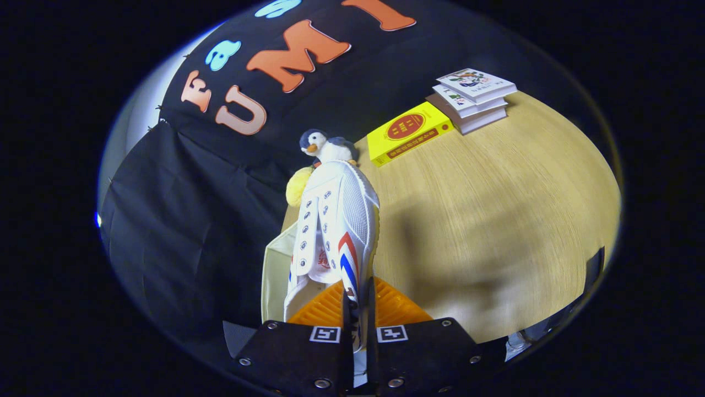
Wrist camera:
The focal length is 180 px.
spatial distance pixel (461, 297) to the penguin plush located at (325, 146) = 59.6 centimeters
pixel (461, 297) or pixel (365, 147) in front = pixel (461, 297)
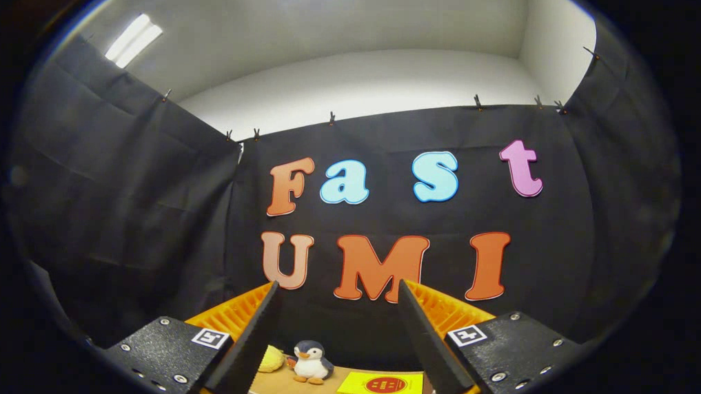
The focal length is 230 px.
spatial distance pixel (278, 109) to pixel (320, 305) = 174.9 centimeters
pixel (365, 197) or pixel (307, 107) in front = pixel (365, 197)
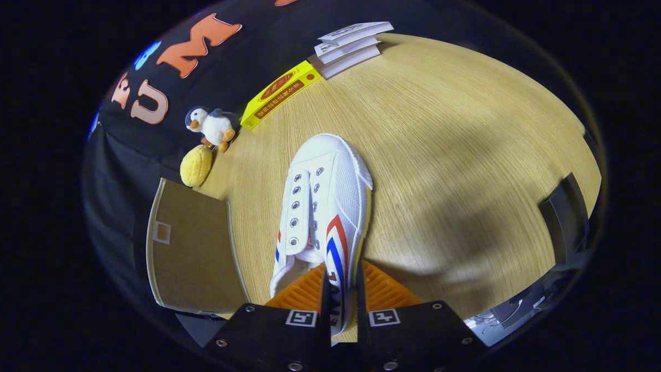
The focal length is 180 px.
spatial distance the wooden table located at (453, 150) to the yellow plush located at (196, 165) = 70.9 centimeters
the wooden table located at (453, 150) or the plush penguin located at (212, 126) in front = the wooden table
